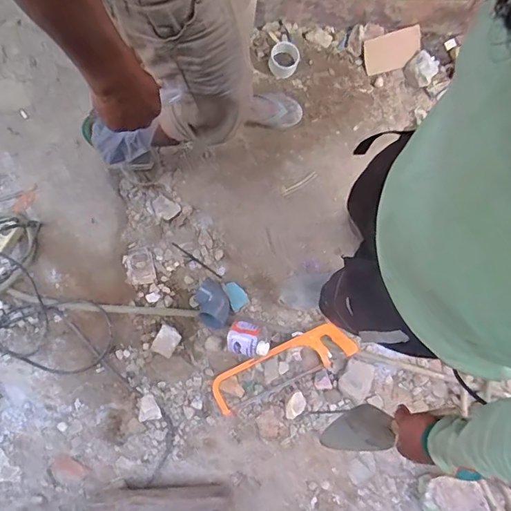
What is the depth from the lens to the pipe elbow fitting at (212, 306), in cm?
134.7
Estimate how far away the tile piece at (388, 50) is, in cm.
148.1
